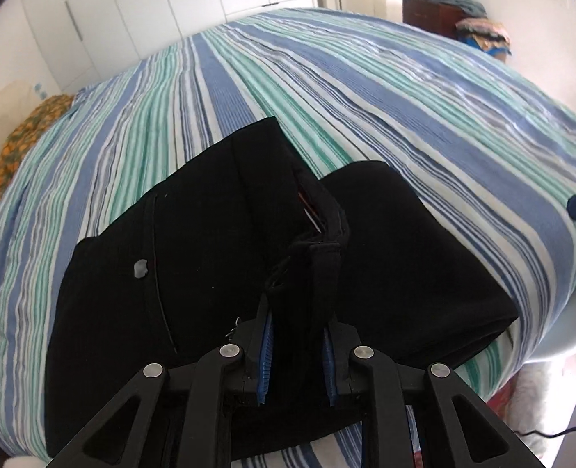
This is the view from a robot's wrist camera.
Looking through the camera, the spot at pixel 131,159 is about 37.2 centimetres away.
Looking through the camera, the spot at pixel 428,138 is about 26.1 centimetres away.
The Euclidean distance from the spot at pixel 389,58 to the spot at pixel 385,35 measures 22.5 centimetres.
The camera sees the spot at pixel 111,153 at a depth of 40.5 centimetres.
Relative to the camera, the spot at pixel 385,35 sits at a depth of 51.6 centimetres.
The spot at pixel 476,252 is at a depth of 17.2 centimetres.
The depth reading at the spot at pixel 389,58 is 41.2 centimetres.
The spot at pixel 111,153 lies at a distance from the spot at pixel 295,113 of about 37.6 centimetres.
